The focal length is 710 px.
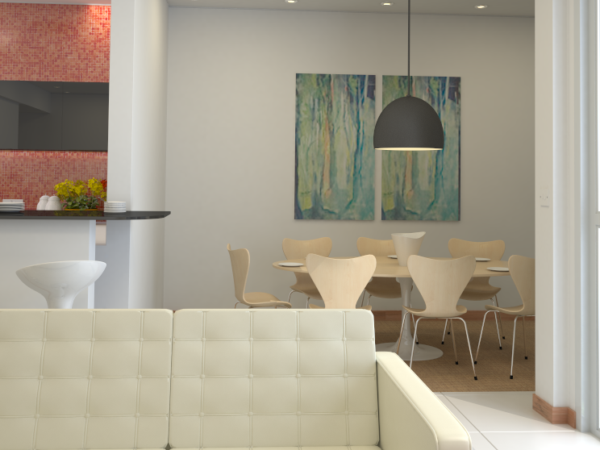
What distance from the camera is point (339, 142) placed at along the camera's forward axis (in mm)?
7334

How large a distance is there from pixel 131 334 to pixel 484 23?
5.90 meters

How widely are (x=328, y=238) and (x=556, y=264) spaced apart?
106 inches

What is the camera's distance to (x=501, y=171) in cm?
753

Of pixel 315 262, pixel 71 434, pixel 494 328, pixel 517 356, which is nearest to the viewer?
pixel 71 434

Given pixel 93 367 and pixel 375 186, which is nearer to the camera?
pixel 93 367

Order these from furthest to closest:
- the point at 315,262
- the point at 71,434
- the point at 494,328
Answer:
the point at 494,328 → the point at 315,262 → the point at 71,434

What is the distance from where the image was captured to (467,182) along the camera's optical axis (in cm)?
751

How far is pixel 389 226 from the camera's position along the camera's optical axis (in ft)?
24.5

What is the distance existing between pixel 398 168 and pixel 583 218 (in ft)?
10.8

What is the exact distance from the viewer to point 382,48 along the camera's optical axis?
7.33 meters

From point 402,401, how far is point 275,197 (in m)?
5.02

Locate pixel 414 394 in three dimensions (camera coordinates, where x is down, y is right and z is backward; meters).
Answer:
(0.54, 0.37, -2.38)

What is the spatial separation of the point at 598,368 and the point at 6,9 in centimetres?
616

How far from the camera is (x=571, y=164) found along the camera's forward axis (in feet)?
14.1

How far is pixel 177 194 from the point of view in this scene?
7.23 metres

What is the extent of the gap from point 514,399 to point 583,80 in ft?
7.00

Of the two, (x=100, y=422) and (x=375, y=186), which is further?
(x=375, y=186)

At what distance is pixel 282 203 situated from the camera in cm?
734

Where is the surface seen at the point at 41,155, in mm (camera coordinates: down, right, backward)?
(-697, -2598, -7076)

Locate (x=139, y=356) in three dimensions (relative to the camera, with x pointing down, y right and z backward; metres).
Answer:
(0.49, -0.61, -2.75)

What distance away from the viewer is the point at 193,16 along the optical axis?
281 inches
